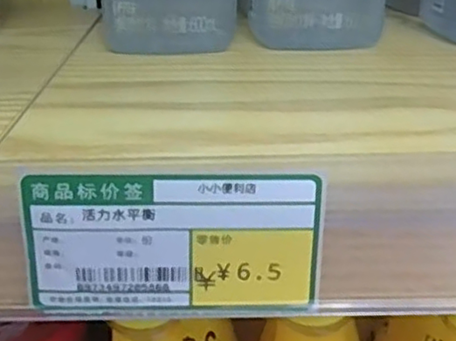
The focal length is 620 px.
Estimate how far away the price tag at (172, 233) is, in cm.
15.1
